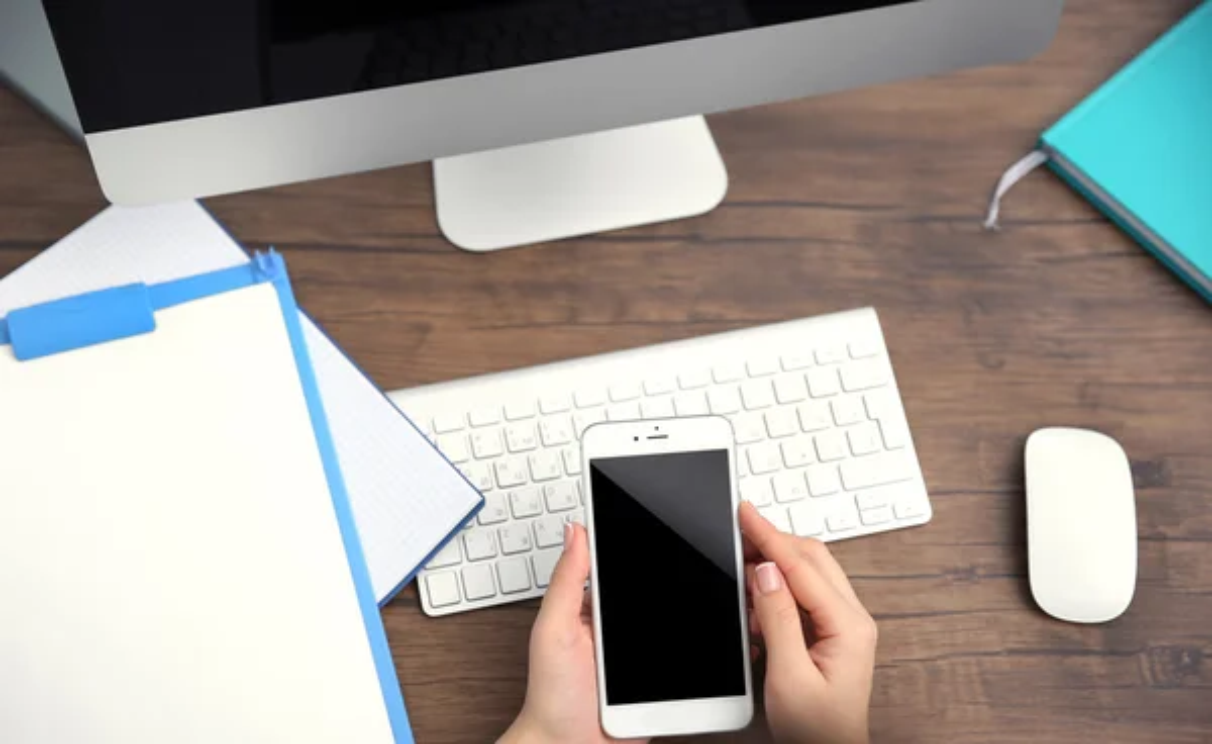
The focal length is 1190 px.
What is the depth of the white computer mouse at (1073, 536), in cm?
74.3
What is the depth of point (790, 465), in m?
0.763
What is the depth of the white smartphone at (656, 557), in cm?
68.8
